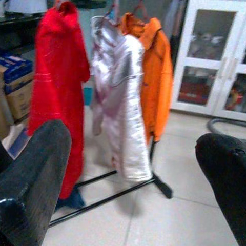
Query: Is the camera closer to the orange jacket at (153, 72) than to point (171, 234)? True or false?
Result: true
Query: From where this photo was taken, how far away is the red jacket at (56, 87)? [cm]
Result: 52.2
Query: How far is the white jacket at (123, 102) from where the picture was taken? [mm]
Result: 557
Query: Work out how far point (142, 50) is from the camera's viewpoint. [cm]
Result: 55.0
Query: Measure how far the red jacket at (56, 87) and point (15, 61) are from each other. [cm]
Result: 83.2
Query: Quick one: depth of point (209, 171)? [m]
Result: 0.094
